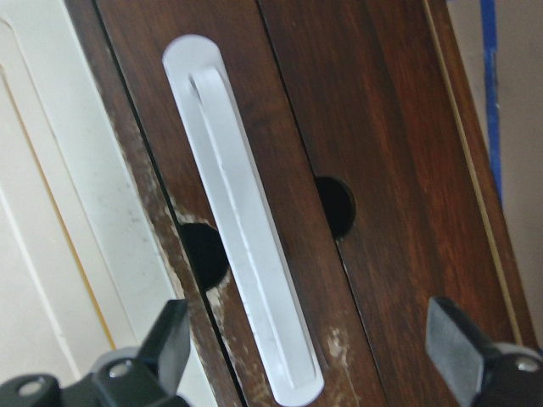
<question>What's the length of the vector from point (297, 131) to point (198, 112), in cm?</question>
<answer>5.6</answer>
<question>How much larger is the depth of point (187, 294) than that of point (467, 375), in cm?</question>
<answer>9.8</answer>
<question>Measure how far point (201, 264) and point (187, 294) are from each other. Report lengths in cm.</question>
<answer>1.7</answer>
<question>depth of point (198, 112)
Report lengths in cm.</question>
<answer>19.6</answer>
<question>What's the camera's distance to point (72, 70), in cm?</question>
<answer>19.9</answer>
